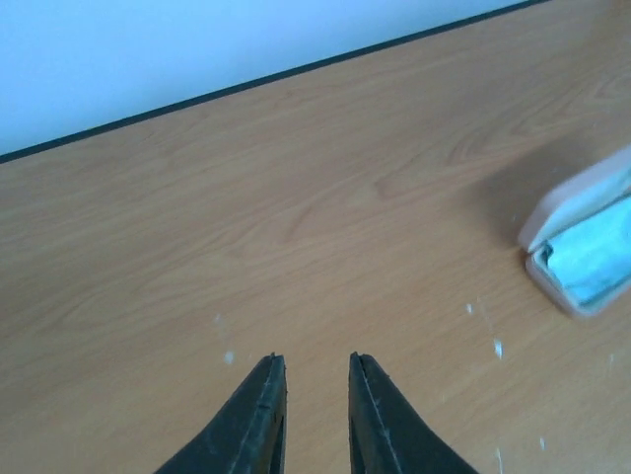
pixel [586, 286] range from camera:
34.1 cm
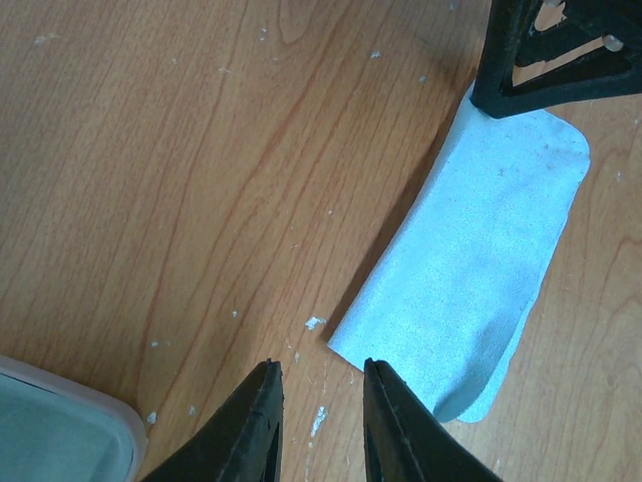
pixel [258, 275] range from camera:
14.5 cm
